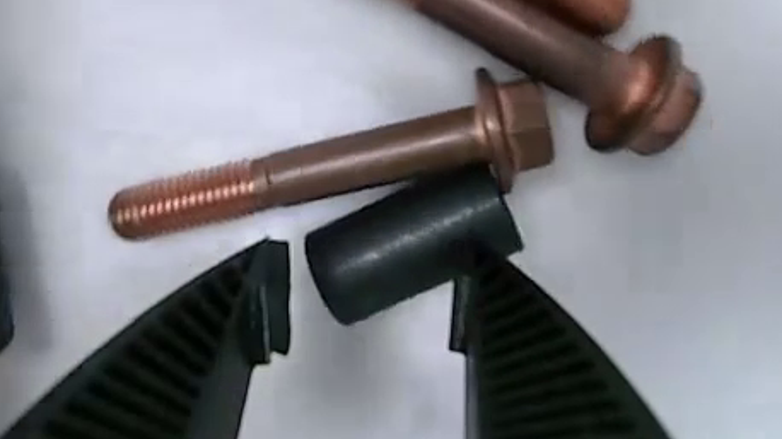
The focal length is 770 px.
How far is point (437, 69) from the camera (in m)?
0.143
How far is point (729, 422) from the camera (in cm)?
17.3
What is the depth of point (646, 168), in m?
0.149
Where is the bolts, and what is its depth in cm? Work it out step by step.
Position in the image: (328, 168)
Edges: (144, 182), (547, 113)
Span in pixels = √((547 - 144)² + (182 - 113)²) = 409 px
True span ≈ 7.8 cm
Distance = focal length · true span / span in pixels = 770 · 7.8 / 409 = 14.7 cm
